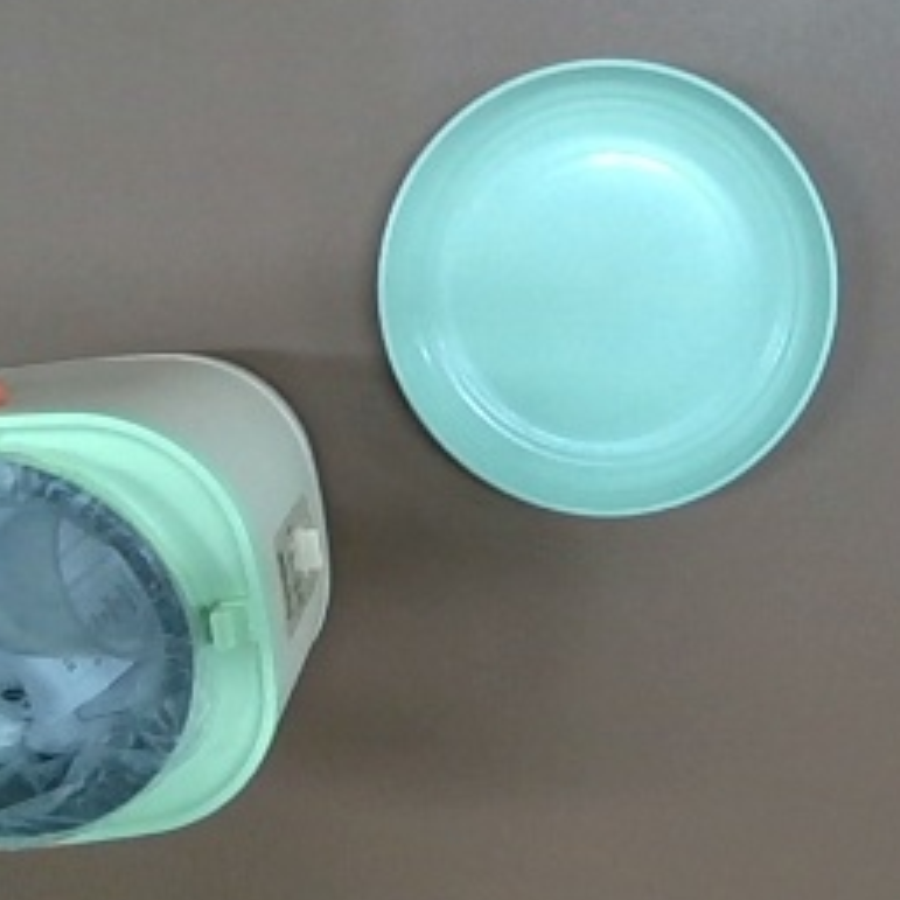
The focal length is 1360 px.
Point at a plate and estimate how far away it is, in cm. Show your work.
Pixel: (607, 260)
Opposite edges: (379, 288), (835, 288)
Span in the image = 835 - 379 = 456 px
True span ≈ 19.8 cm
Depth = focal length × true span / span in the image = 1360 × 19.8 / 456 = 59.1 cm
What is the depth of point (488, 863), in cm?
68.5
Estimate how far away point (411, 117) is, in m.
0.589
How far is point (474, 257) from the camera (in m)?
0.597
